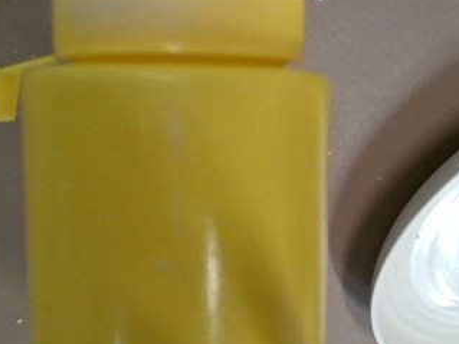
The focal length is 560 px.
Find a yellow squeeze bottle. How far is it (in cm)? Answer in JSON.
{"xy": [171, 290], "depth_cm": 7.1}
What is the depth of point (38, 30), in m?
0.179
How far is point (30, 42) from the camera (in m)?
0.180
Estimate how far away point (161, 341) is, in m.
0.073
